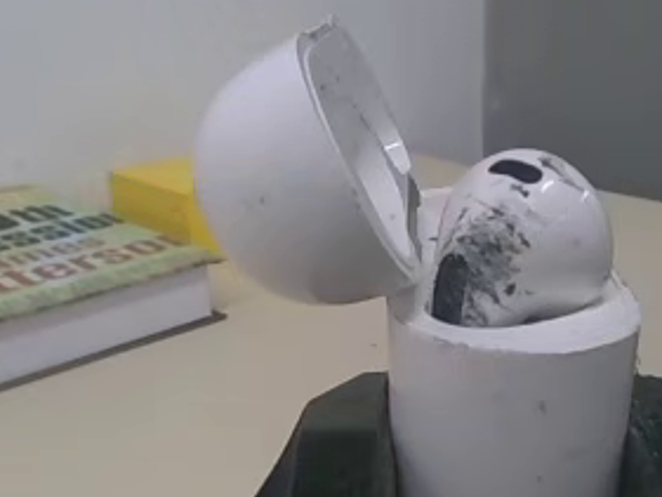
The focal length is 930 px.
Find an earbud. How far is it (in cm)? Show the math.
Location: (526, 236)
Edge pixels: (439, 239), (611, 239)
Size in pixels = 611 − 439 = 172 px
Actual size ≈ 1.4 cm
Depth = focal length × actual size ÷ size in pixels = 930 × 1.4 ÷ 172 = 7.6 cm
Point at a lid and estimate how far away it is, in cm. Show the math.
Location: (307, 194)
Edge pixels: (255, 63), (356, 299)
Size in pixels = √((356 − 255)² + (299 − 63)²) = 257 px
Actual size ≈ 1.9 cm
Depth = focal length × actual size ÷ size in pixels = 930 × 1.9 ÷ 257 = 6.9 cm
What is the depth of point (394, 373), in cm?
7.6
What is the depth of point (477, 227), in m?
0.072
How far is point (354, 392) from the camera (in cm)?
8.3
